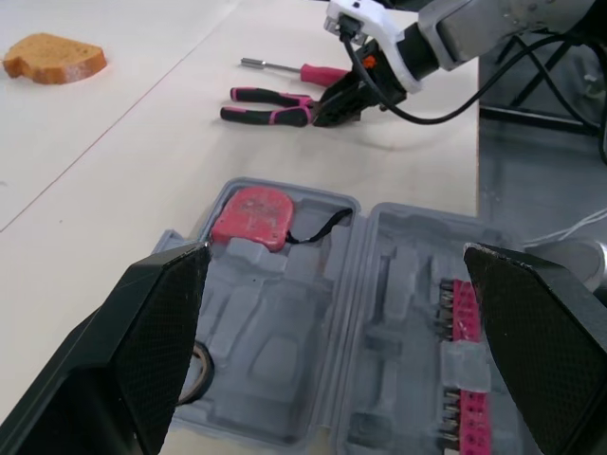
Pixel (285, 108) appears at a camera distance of 41.4 cm.
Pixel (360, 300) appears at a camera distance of 25.5 cm.
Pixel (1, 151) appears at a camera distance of 39.1 cm.
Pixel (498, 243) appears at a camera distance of 29.6 cm.
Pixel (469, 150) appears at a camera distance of 38.7 cm.
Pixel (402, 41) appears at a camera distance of 33.1 cm.
